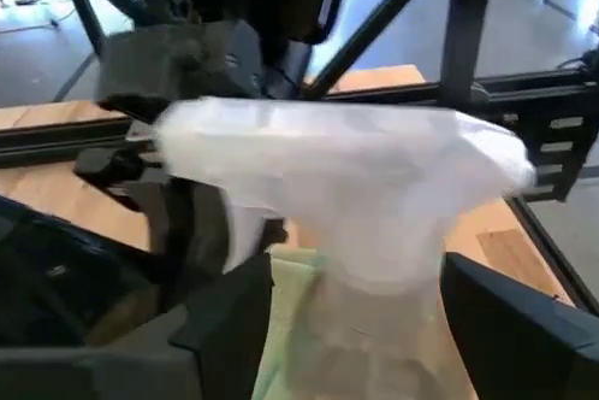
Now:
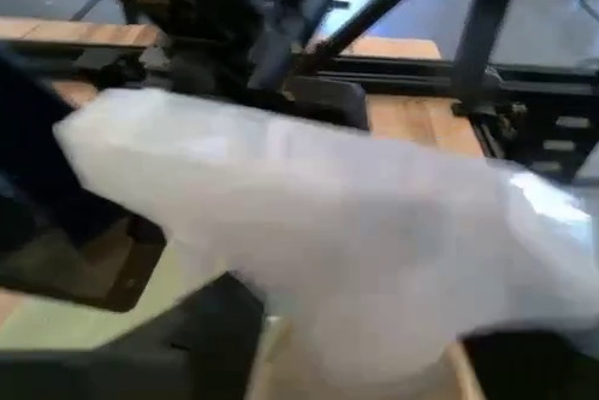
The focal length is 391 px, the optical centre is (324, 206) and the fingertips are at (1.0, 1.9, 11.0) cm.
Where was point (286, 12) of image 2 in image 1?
[270, 79]
